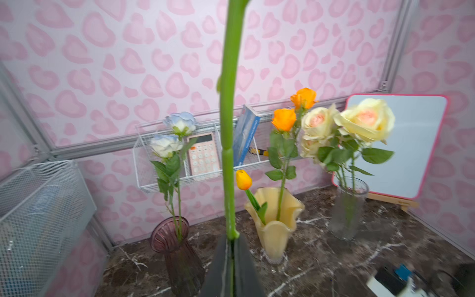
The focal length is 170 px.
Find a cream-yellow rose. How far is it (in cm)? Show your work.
Position in the image: (367, 121)
Edge pixels: (357, 105), (376, 140)
Span in pixels = √((376 − 357)² + (140 − 105)²) = 40 px
Actual span ≈ 6.0 cm
Depth = focal length × actual span ÷ span in pixels = 170 × 6.0 ÷ 40 = 25.5 cm
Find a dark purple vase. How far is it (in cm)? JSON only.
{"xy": [185, 269], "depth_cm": 44.4}
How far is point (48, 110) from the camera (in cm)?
46.2
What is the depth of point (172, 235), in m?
0.460
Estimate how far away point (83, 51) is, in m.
0.433
